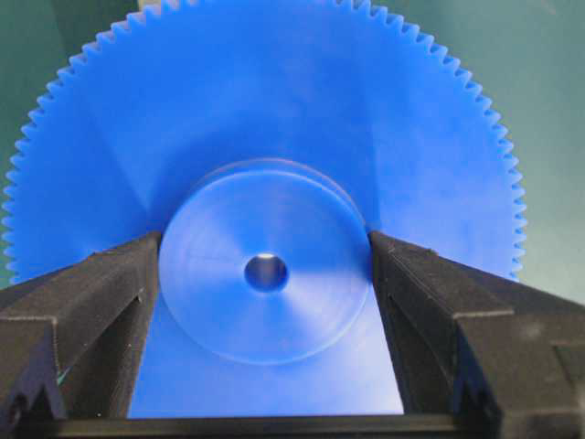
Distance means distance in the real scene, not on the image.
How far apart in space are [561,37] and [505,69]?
1.04 inches

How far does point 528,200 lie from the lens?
271 mm

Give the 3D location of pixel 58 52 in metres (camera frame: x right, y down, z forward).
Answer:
(-0.102, -0.075, 0.265)

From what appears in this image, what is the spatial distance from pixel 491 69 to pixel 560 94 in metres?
0.03

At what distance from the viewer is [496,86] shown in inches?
10.10

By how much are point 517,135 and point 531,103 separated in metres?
0.01

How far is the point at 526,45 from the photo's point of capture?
250 millimetres

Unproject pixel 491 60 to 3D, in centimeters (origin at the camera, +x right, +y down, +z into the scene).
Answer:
(9.1, -6.8, 25.3)

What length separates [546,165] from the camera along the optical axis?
26.6 cm

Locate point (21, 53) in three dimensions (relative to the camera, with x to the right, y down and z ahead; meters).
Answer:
(-0.120, -0.075, 0.266)

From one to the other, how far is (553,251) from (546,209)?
22 millimetres

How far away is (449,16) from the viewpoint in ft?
0.82

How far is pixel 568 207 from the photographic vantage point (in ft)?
0.89

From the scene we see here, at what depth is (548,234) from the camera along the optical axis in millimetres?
276

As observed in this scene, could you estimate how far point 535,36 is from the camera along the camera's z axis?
0.817ft

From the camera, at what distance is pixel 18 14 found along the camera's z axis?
0.856 ft
